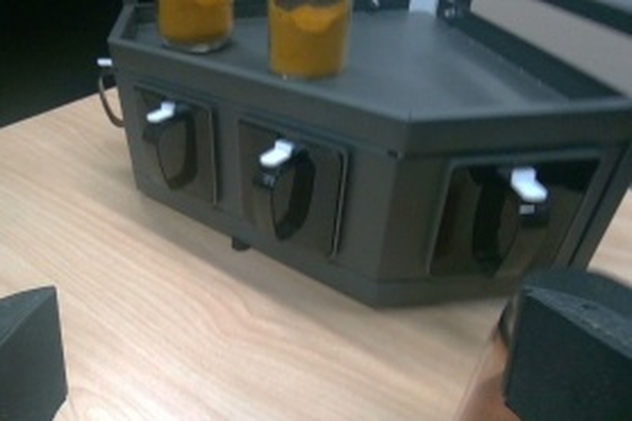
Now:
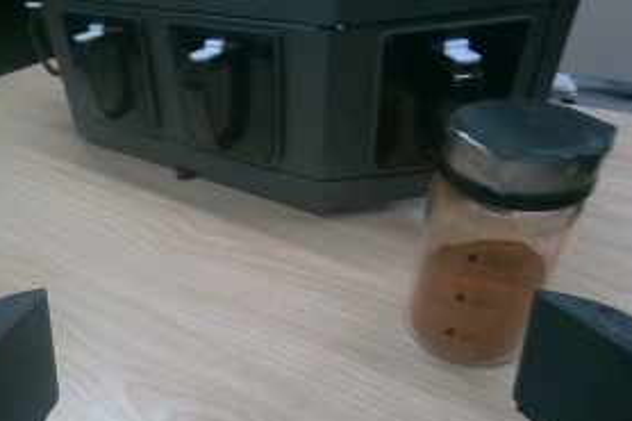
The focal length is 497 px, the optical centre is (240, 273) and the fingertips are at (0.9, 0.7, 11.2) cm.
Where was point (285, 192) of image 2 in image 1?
[338, 280]
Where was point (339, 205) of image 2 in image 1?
[391, 302]
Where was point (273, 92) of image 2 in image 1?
[337, 198]
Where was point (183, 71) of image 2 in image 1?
[249, 161]
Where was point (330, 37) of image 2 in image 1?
[399, 163]
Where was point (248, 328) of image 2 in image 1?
out of view
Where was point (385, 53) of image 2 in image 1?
[452, 180]
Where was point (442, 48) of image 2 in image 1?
[509, 178]
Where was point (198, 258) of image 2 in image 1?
[251, 347]
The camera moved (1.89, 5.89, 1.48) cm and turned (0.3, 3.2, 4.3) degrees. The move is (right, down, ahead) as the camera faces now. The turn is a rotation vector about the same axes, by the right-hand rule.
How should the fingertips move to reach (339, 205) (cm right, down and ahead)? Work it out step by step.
Same point in image 1: (391, 302)
Lens distortion: small
Corrected for the turn = (391, 302) rotated by (-0.3, -3.2, -4.3) degrees = (363, 294)
Parallax in y = 294 − 205 = 89 px
Pixels from centre = 294 − 273 = 21 px
Depth = (focal length × move down − pixels from centre × move ahead) ÷ parallax = (497 × 5.89 − 21 × 1.48) ÷ 89 = (2927.33 − 31.08) ÷ 89 = 2896.25 ÷ 89 = 32.5 cm
Right of the camera = (x − centre x) × depth ÷ focal length = (339 − 240) × 32.5 ÷ 497 = 6.5 cm
Down from the camera = (y − centre y) × depth ÷ focal length = (205 − 273) × 32.5 ÷ 497 = -4.4 cm
From the fingertips = (right, down, depth) − fingertips = (6.5, -4.4, 32.5) − (0.9, 0.7, 11.2) = (5.6, -5.1, 21.3) cm
Between the fingers? no
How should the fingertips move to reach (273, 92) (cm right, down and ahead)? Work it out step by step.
Same point in image 1: (337, 198)
Lens distortion: small
Corrected for the turn = (337, 198) rotated by (-0.3, -3.2, -4.3) degrees = (303, 195)
Parallax in y = 195 − 92 = 103 px
Pixels from centre = 195 − 273 = -78 px
Depth = (focal length × move down − pixels from centre × move ahead) ÷ parallax = (497 × 5.89 − (-78) × 1.48) ÷ 103 = (2927.33 − (-115.44)) ÷ 103 = 3042.77 ÷ 103 = 29.5 cm
Right of the camera = (x − centre x) × depth ÷ focal length = (273 − 240) × 29.5 ÷ 497 = 2.0 cm
Down from the camera = (y − centre y) × depth ÷ focal length = (92 − 273) × 29.5 ÷ 497 = -10.7 cm
From the fingertips = (right, down, depth) − fingertips = (2.0, -10.7, 29.5) − (0.9, 0.7, 11.2) = (1.1, -11.4, 18.3) cm
Between the fingers? no
